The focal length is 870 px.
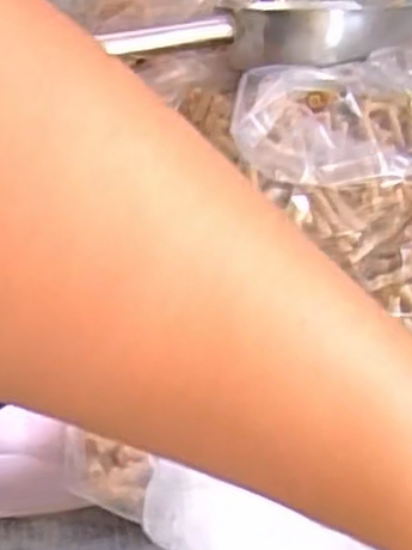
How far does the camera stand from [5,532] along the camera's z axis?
0.598 meters

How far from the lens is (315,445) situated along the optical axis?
197 millimetres

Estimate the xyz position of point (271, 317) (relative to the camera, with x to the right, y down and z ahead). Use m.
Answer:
(0.015, 0.009, 0.192)

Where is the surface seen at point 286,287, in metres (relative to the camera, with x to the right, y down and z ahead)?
(0.018, 0.003, 0.196)

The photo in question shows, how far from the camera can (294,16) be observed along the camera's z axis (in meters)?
0.606

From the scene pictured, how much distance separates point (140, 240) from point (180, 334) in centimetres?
2.2

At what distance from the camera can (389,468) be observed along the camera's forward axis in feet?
0.648

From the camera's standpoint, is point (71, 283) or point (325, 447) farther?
point (325, 447)

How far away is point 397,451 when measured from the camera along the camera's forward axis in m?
0.197

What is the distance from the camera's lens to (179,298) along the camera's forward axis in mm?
183

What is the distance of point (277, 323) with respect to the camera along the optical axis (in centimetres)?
19.2

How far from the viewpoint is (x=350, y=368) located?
0.197 metres

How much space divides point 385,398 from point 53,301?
78mm

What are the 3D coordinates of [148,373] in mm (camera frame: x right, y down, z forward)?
(-12, 21, 188)

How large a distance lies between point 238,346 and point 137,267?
0.094 feet

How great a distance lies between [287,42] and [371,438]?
475mm

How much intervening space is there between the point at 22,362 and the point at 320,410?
6.6cm

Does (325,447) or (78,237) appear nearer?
(78,237)

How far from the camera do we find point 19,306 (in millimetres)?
176

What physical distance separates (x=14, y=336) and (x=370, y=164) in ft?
1.372
